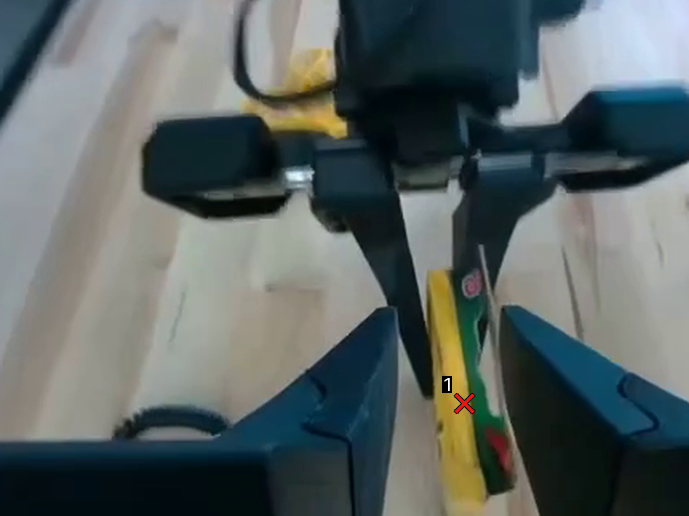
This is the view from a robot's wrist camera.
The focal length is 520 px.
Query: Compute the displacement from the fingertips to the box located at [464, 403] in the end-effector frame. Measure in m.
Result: right 0.007 meters, down 0.046 meters, forward 0.039 meters
